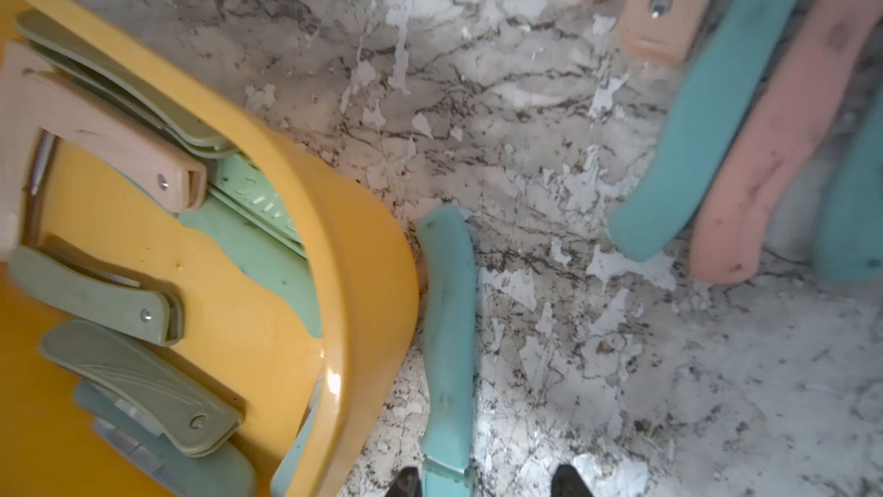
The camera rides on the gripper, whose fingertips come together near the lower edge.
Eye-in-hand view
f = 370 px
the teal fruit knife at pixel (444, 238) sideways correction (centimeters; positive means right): -1
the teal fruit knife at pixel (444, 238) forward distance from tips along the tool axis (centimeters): 5
